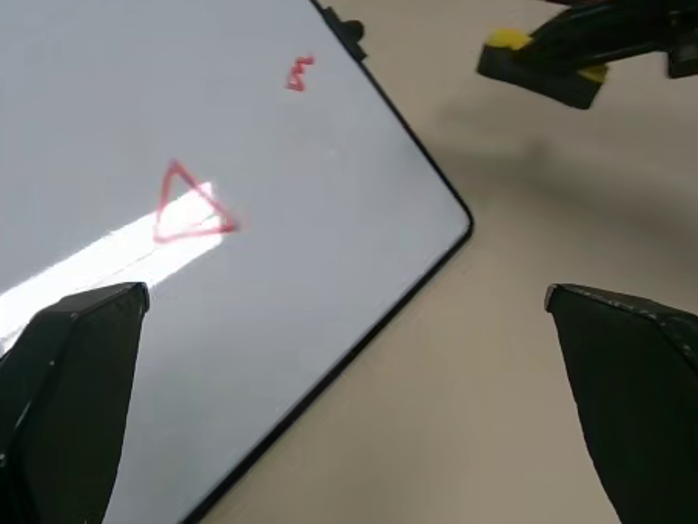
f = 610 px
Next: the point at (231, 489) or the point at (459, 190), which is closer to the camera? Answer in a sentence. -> The nearer to the camera, of the point at (231, 489) and the point at (459, 190), is the point at (231, 489).
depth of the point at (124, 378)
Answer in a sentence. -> In camera coordinates, the point at (124, 378) has a depth of 9.0cm.
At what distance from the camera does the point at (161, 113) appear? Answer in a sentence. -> The point at (161, 113) has a depth from the camera of 22.6cm.
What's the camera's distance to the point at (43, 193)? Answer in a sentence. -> The point at (43, 193) has a depth from the camera of 19.0cm.
